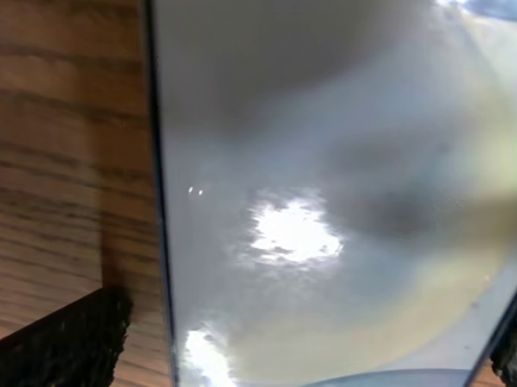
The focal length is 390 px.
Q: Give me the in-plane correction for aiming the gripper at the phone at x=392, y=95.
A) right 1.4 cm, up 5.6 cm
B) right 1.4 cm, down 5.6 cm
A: A
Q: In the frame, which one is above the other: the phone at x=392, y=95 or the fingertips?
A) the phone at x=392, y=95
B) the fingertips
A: A
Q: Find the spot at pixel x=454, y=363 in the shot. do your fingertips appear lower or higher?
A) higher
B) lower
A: A
